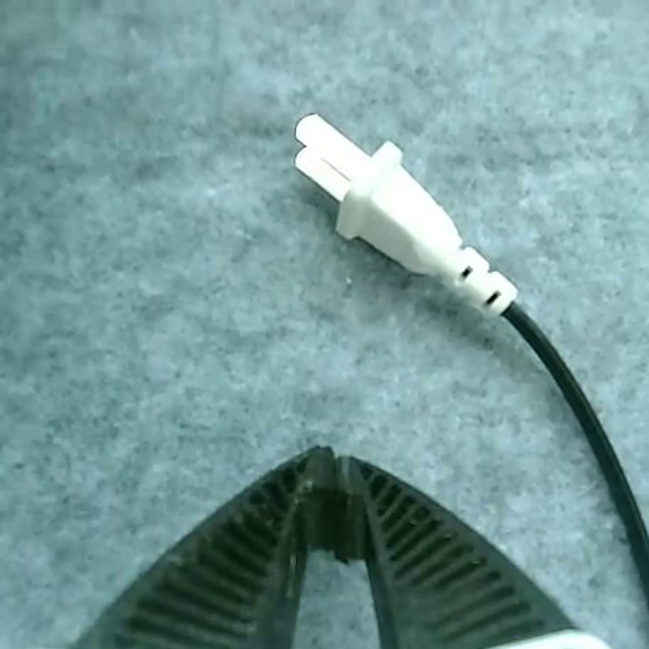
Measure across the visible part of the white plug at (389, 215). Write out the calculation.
Physical size ~ 4.3 cm
Edge pixels: (306, 117), (448, 285)
Size in the image = sqrt((448 - 306)**2 + (285 - 117)**2) = 220 px
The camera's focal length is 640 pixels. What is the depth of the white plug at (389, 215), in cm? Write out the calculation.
Distance from the camera = focal length * physical size / size in the image = 640 * 4.3 / 220 = 12.5 cm
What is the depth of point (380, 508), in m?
0.103
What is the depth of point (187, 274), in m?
0.134
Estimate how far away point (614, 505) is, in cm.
13.3
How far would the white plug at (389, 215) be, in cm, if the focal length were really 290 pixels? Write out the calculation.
Distance from the camera = focal length * physical size / size in the image = 290 * 4.3 / 220 = 5.7 cm
